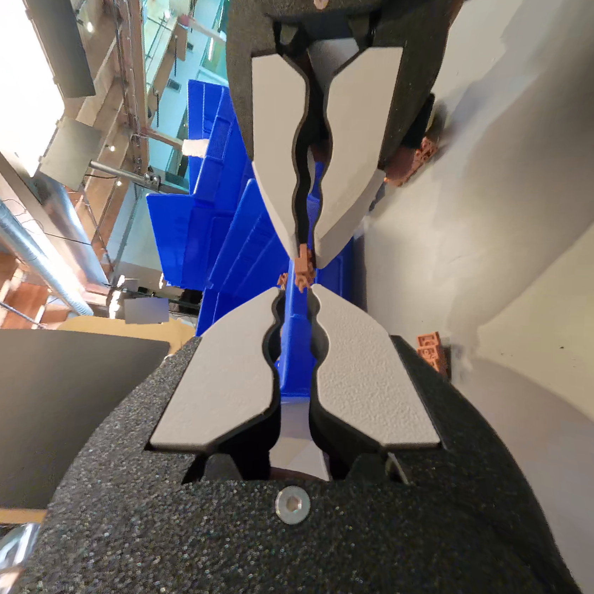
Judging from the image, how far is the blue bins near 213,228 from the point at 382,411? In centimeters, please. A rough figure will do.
37
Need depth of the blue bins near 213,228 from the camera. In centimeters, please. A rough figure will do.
39
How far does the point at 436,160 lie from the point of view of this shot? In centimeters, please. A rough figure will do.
24
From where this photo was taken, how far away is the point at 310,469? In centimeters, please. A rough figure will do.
28
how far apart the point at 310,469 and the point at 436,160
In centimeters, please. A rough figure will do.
31
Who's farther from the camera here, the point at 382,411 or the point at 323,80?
point at 323,80
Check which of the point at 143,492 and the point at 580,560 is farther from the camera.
point at 580,560
